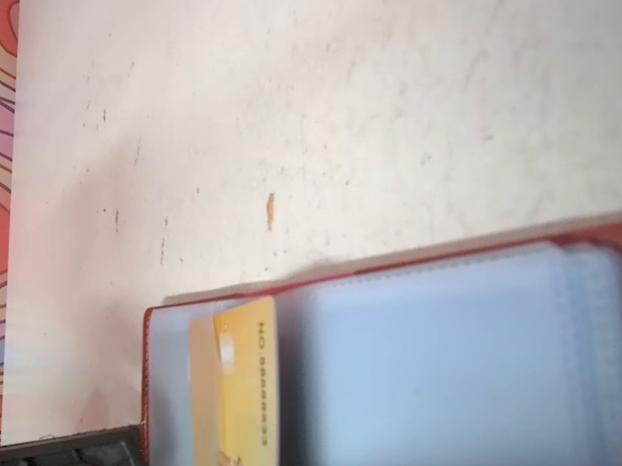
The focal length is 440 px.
1. In this picture, how far from the camera is the spot at pixel (164, 137)?
179 millimetres.
2. In this picture, how far from the camera is the gold card at pixel (242, 383)?
100 millimetres.
3. In this picture, how far from the camera is the spot at pixel (114, 183)?
219 millimetres.
4. In this picture, how far from the camera is the spot at pixel (69, 241)?
272 millimetres.
5. In this picture, how far from the camera is the spot at pixel (570, 162)?
73 millimetres.
6. In this picture, how far from the camera is the spot at pixel (308, 155)?
116 millimetres.
7. How far from the camera would you say the spot at pixel (8, 339) is?
410 millimetres.
8. How far away from the viewer does the spot at pixel (130, 26) sit?
223 millimetres.
